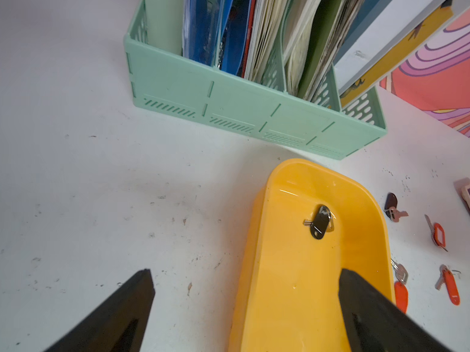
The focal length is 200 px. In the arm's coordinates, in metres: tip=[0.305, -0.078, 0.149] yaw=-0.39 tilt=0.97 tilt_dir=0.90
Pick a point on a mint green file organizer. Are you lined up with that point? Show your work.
Mint green file organizer: at (181, 88)
Where the gripper would land if lowered straight down: (195, 277)
Error right in the image: about -0.042 m
Error up in the image: about 0.173 m
Image right, in the arm's axes = (cos(yaw), sin(yaw)) = (cos(-0.39), sin(-0.39)) = (0.925, -0.380)
Image up, in the arm's axes = (-sin(yaw), cos(yaw)) = (0.380, 0.925)
Move = error right * image right + error up * image up = -0.042 * (0.925, -0.380) + 0.173 * (0.380, 0.925) = (0.027, 0.176) m
Goal = tip + move = (0.305, -0.078) + (0.027, 0.176) = (0.332, 0.098) m
Distance to move = sqrt(0.027^2 + 0.176^2) = 0.178 m
Lined up (within 0.02 m)? 0.178 >= 0.02, so no
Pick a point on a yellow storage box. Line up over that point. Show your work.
Yellow storage box: at (288, 313)
Where the gripper would land if lowered straight down: (195, 277)
Error right in the image: about 0.108 m
Error up in the image: about -0.036 m
Image right, in the arm's axes = (cos(yaw), sin(yaw)) = (cos(-0.39), sin(-0.39)) = (0.925, -0.380)
Image up, in the arm's axes = (-sin(yaw), cos(yaw)) = (0.380, 0.925)
Move = error right * image right + error up * image up = 0.108 * (0.925, -0.380) + (-0.036) * (0.380, 0.925) = (0.086, -0.074) m
Goal = tip + move = (0.305, -0.078) + (0.086, -0.074) = (0.391, -0.152) m
Distance to move = sqrt(0.086^2 + (-0.074)^2) = 0.113 m
Lined up before moving (within 0.02 m)? 0.113 >= 0.02, so no
